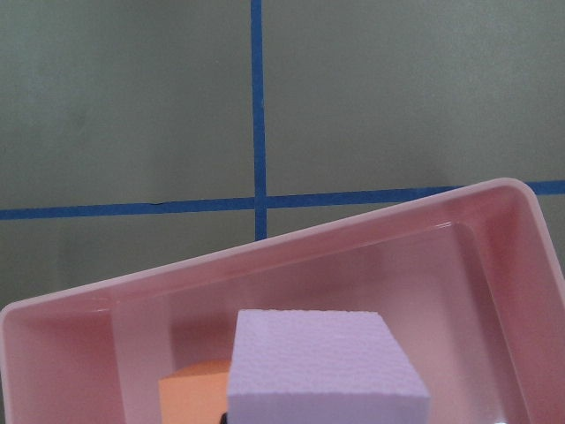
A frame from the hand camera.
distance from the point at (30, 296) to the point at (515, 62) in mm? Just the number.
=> 459
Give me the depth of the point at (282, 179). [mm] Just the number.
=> 336
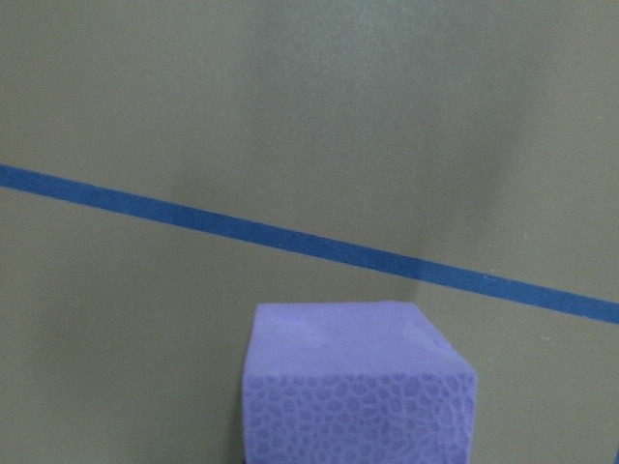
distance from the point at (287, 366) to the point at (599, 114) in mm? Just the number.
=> 184
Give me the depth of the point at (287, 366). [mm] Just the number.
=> 128
